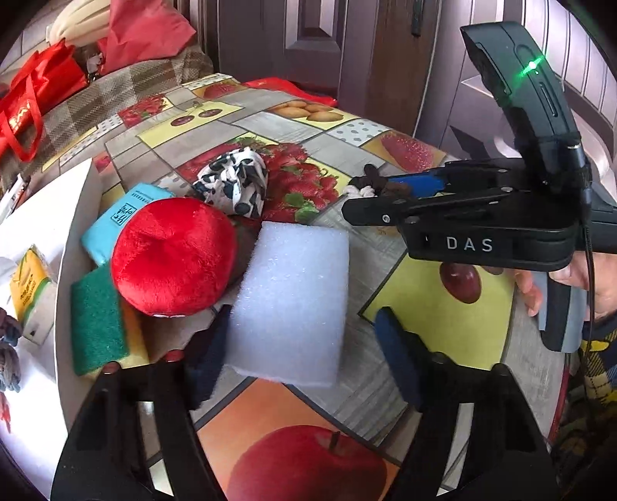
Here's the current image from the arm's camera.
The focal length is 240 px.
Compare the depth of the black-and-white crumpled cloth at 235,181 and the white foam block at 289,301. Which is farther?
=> The more distant is the black-and-white crumpled cloth.
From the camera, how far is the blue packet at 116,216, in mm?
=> Depth: 131 mm.
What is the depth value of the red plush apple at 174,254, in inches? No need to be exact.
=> Around 4 in.
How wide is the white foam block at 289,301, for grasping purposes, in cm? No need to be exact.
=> 5 cm wide.
